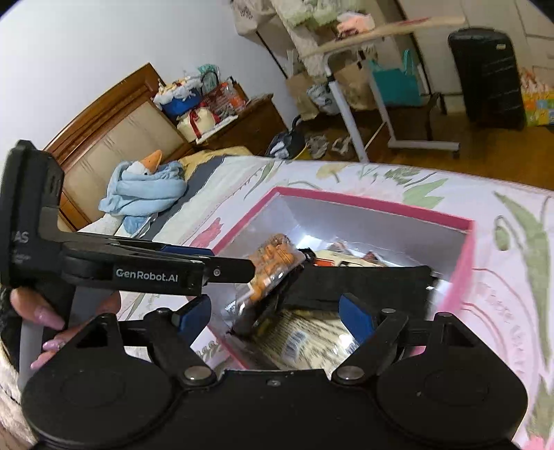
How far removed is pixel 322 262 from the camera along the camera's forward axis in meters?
0.257

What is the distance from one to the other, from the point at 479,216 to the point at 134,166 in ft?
3.516

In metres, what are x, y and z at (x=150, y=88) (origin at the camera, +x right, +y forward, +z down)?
(-0.660, 1.108, -0.822)

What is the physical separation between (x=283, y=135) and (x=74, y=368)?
1.268 metres

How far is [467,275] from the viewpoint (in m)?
0.183

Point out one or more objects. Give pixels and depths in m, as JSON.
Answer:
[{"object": "pale printed packet", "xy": [312, 341], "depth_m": 0.199}, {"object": "bag", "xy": [275, 263], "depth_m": 0.270}, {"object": "black packet", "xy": [364, 284], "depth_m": 0.198}]

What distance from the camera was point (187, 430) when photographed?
0.127 feet

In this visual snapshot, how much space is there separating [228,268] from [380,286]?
0.384ft

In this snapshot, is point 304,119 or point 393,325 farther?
point 304,119

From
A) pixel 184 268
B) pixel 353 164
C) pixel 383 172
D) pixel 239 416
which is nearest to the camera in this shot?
pixel 239 416

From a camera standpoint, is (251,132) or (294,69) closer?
(251,132)

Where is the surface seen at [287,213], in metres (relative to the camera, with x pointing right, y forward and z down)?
(0.024, 0.409, -0.044)

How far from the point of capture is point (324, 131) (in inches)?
64.51

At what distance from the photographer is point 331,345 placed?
186mm

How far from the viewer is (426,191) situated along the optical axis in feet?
1.167

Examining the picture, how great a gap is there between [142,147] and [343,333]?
1258 mm

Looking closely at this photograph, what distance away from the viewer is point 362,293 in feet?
0.632

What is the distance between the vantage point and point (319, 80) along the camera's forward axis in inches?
45.36
